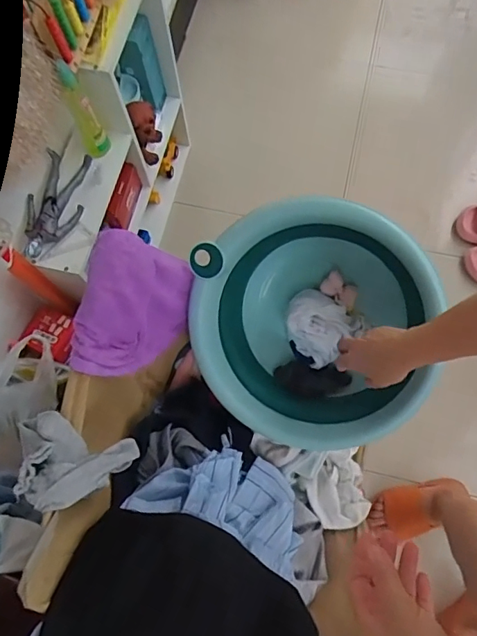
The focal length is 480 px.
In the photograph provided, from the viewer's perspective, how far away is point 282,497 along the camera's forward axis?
0.727 m

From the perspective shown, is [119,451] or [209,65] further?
[209,65]

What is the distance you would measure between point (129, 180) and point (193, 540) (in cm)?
76.7

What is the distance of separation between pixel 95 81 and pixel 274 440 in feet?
2.209

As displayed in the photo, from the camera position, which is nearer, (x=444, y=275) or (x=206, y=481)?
(x=206, y=481)

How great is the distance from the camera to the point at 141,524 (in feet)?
1.929

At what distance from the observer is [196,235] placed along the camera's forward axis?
1.352 m

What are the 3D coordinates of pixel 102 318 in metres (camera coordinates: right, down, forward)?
(-0.179, 0.000, 0.630)

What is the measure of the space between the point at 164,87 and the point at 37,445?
891 mm

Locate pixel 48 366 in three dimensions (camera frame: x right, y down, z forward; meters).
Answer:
(-0.325, 0.084, 0.823)

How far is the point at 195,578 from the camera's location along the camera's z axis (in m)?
0.544

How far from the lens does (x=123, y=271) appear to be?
0.604 m

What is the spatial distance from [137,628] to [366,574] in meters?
0.257

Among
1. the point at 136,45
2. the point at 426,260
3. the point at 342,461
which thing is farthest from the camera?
the point at 136,45

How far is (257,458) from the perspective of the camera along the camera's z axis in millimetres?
745

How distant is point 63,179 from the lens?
92.0 cm

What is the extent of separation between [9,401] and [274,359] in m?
0.430

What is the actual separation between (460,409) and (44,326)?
60.95 inches

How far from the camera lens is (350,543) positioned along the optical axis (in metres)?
0.774

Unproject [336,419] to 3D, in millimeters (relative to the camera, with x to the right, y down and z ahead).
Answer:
(153, 158, 747)

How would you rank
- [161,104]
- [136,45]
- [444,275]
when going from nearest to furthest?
[136,45]
[161,104]
[444,275]

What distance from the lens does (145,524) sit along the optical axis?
1.931ft

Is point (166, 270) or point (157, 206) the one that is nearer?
point (166, 270)
